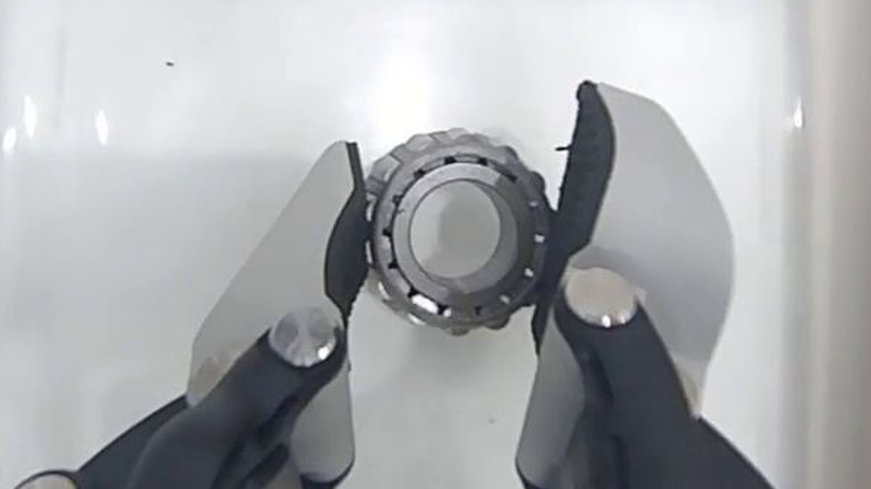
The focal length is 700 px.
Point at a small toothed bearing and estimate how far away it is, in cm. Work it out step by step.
Location: (460, 215)
Edge pixels: (455, 129), (464, 332)
Span in the image = √((464 − 455)² + (332 − 129)²) = 203 px
Real span ≈ 3.5 cm
Depth = focal length × real span / span in the image = 700 × 3.5 / 203 = 12.1 cm
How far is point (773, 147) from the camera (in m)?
0.156
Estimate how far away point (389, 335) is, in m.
0.144
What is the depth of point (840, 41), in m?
0.157
